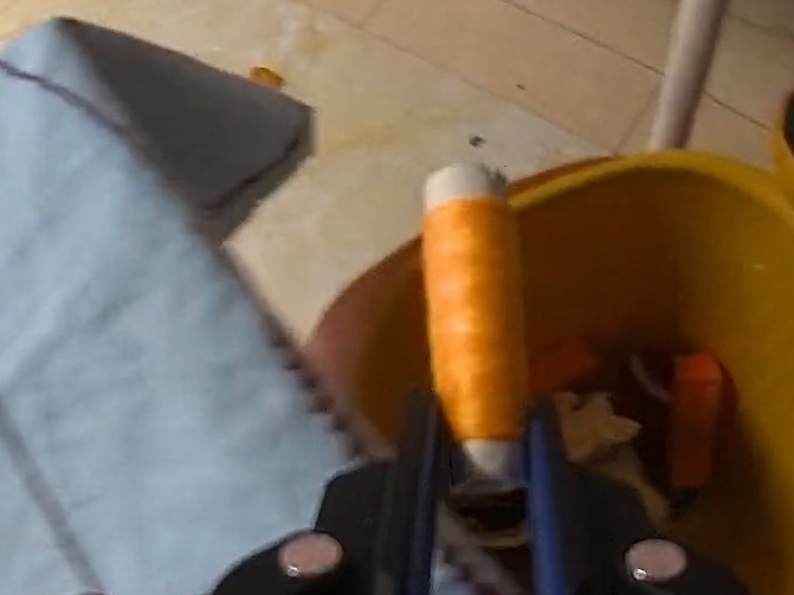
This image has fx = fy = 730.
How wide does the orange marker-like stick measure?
0.6 inches

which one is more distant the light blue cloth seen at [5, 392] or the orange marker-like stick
The light blue cloth

